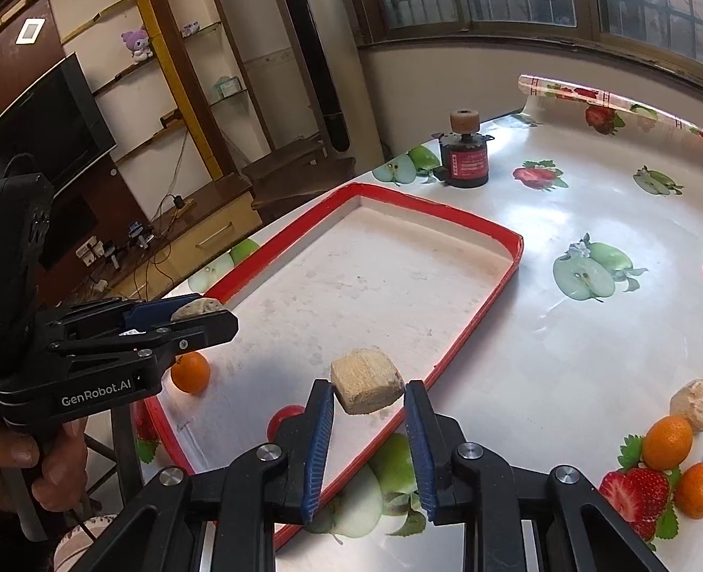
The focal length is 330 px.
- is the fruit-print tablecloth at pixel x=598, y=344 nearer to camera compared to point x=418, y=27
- yes
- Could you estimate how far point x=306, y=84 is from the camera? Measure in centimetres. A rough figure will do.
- Point x=306, y=84 sits about 167 centimeters away.
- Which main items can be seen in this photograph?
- Grippers, tray, pale chunks, orange fruits, bottle, tablecloth, shelves, screen
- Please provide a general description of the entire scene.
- Two dark grippers are positioned over a covered table indoors, and the nearer one has a pale, rough-looking chunk between its jaws. A shallow white tray with a red rim lies on the table, with a dark bottle beyond it and small orange fruits nearby. Shelves, a dark screen and windows are visible in the background.
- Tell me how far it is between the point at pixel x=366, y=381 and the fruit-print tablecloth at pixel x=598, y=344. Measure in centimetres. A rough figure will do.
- Roughly 19 centimeters in a straight line.
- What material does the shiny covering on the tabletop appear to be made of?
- Plastic or vinyl
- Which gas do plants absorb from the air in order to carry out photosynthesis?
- Carbon dioxide
